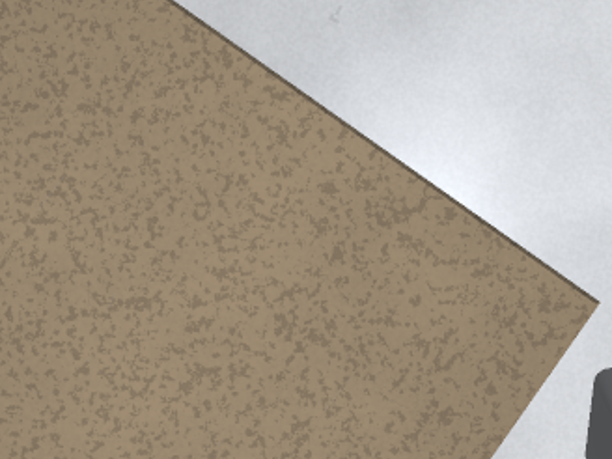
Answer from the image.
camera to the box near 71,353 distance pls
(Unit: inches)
7.6 inches
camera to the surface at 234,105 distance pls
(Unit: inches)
7.7 inches
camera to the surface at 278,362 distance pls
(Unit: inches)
7.7 inches
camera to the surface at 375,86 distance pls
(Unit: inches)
8.7 inches
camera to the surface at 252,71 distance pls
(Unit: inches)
7.7 inches
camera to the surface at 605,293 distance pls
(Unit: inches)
8.9 inches
